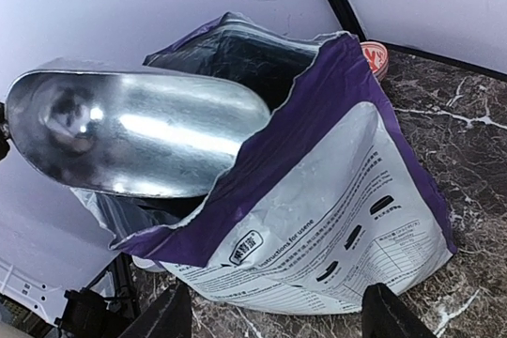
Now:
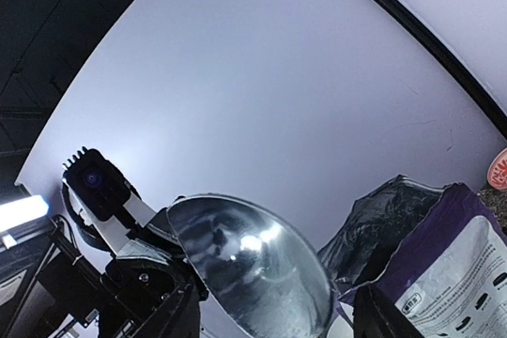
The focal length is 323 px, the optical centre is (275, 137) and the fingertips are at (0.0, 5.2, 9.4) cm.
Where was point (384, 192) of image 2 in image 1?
[196, 46]
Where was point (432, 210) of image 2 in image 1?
[299, 81]
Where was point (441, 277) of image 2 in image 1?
[297, 203]
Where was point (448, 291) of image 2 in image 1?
[309, 228]
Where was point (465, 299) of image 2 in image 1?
[333, 238]
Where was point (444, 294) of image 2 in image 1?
[302, 232]
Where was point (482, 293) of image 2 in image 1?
[354, 225]
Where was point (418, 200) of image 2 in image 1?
[251, 66]
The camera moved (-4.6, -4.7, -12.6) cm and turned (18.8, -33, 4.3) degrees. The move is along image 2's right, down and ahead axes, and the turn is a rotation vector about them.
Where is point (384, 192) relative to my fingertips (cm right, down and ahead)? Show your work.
In image 1: (196, 46)
Lens distortion: too large to triangulate
Depth ≈ 32.8 cm
Right of the camera ≈ 11.7 cm
Down from the camera ≈ 5.9 cm
From the fingertips = (right, down, depth) - fingertips = (11.7, 5.9, 32.8) - (0.0, 5.2, 9.4) = (11.7, 0.7, 23.4) cm
If I closed now, would that point be between the fingertips? no
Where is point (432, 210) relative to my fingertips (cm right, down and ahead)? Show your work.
In image 1: (299, 81)
Lens distortion: too large to triangulate
Depth ≈ 23.3 cm
Right of the camera ≈ 12.6 cm
Down from the camera ≈ 5.8 cm
From the fingertips = (right, down, depth) - fingertips = (12.6, 5.8, 23.3) - (0.0, 5.2, 9.4) = (12.6, 0.6, 13.9) cm
If I closed now, would that point be between the fingertips? no
